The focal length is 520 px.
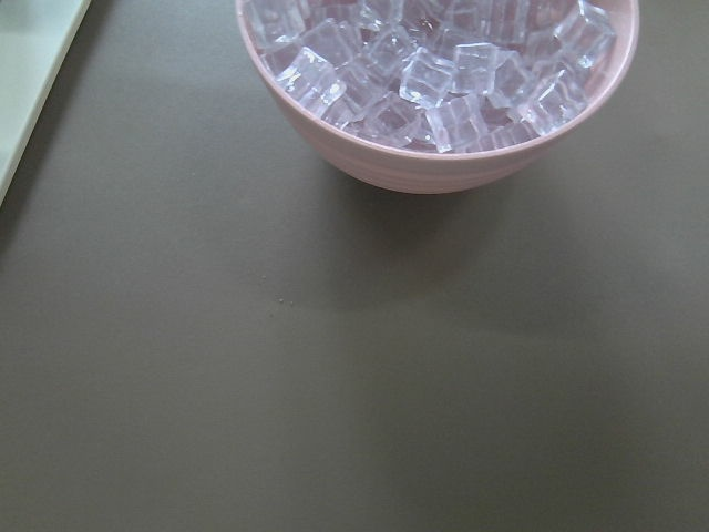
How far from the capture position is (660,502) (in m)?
0.274

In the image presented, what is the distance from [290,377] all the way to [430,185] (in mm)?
132

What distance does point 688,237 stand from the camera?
0.328 meters

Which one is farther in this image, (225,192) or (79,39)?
(79,39)

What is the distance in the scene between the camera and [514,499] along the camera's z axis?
27.3 centimetres

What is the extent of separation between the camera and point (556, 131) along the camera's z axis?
8.55 inches

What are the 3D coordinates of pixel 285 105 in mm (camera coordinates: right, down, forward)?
(-31, -73, 229)

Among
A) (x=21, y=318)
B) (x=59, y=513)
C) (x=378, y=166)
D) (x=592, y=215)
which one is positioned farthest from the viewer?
(x=592, y=215)

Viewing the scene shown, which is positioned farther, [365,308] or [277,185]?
[277,185]

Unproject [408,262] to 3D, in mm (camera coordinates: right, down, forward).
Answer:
(33, -4, 317)

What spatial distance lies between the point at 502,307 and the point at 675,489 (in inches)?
5.20

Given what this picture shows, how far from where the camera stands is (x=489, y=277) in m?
0.315

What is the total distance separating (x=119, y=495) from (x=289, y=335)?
0.120 metres

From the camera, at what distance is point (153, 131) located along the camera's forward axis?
34.1cm

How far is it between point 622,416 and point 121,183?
0.330 meters

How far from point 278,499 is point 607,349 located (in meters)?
0.205

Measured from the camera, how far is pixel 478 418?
28.6cm

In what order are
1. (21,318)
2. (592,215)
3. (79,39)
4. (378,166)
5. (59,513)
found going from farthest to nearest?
1. (79,39)
2. (592,215)
3. (21,318)
4. (59,513)
5. (378,166)

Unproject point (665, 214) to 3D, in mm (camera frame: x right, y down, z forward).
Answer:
(201, -35, 334)

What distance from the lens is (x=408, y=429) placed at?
0.928 ft

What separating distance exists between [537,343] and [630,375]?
0.183ft

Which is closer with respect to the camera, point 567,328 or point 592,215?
point 567,328

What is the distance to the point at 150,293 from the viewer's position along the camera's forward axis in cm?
30.3
